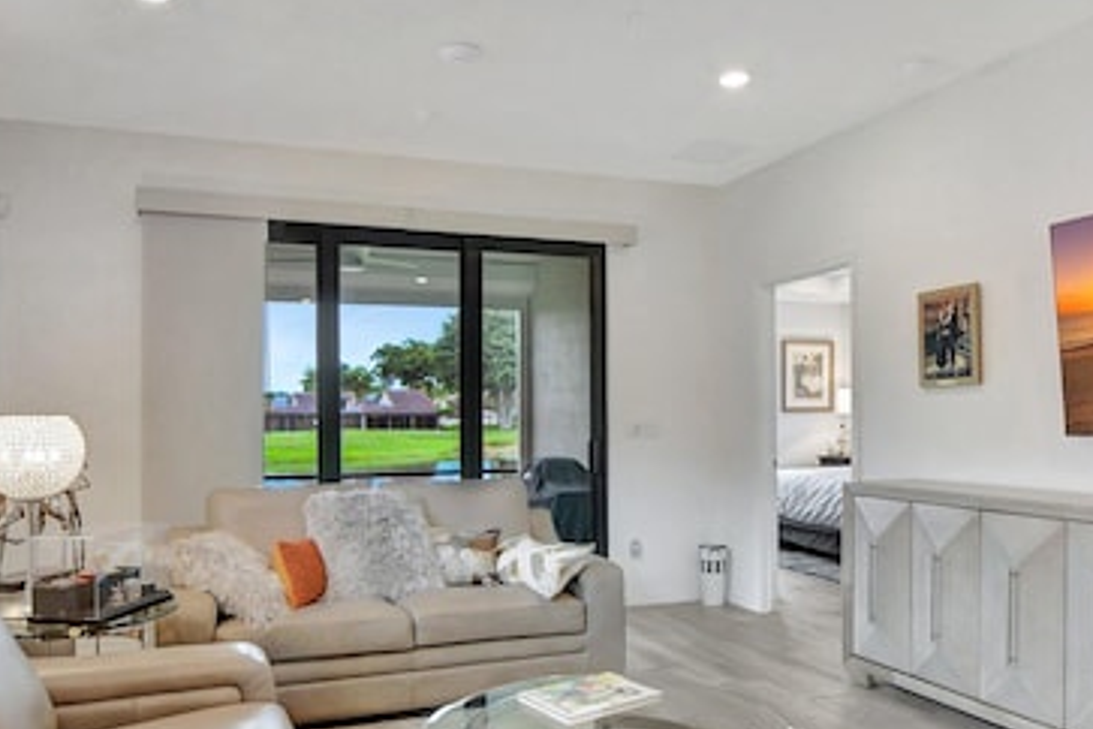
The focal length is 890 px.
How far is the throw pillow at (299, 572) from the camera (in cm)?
369.9
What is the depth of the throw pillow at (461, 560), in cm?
402.3
